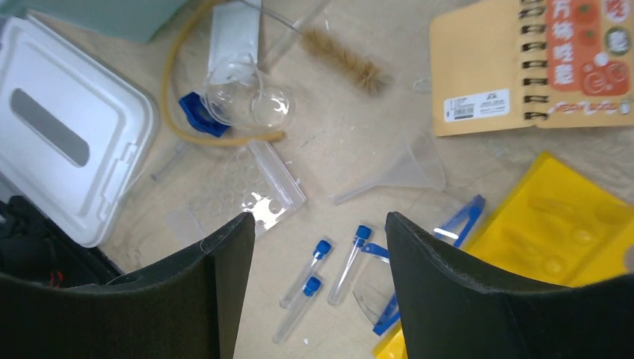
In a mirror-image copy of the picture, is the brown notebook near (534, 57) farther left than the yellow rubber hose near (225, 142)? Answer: yes
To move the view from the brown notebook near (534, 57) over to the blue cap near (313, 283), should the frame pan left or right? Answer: left
